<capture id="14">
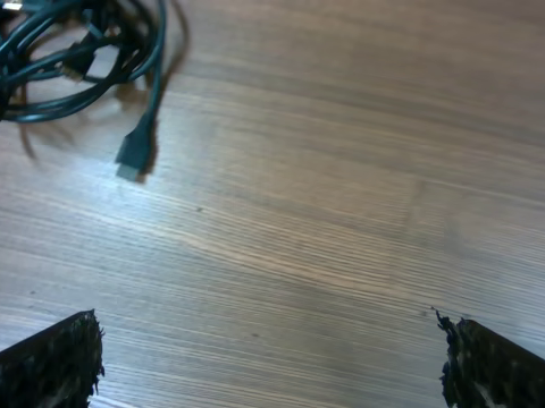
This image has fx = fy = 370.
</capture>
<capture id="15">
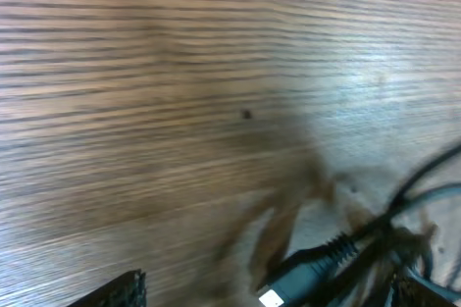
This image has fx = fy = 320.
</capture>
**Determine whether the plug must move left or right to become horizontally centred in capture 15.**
left

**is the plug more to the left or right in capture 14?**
left

